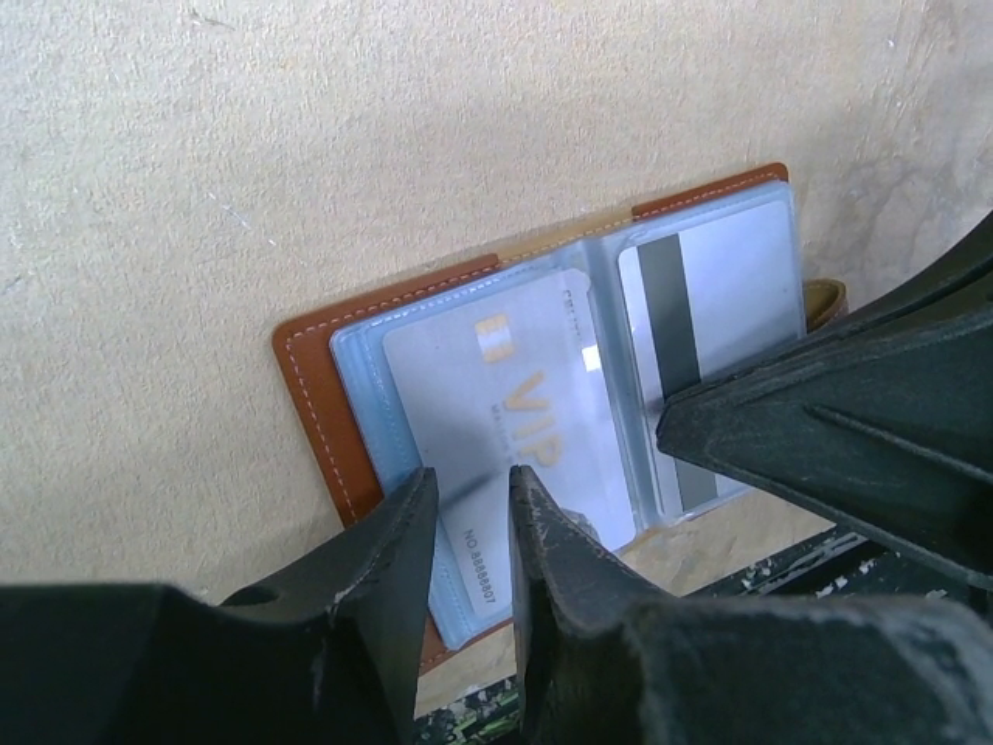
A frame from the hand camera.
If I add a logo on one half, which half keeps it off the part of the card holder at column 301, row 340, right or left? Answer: Right
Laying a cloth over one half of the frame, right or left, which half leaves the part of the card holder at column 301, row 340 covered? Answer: Left
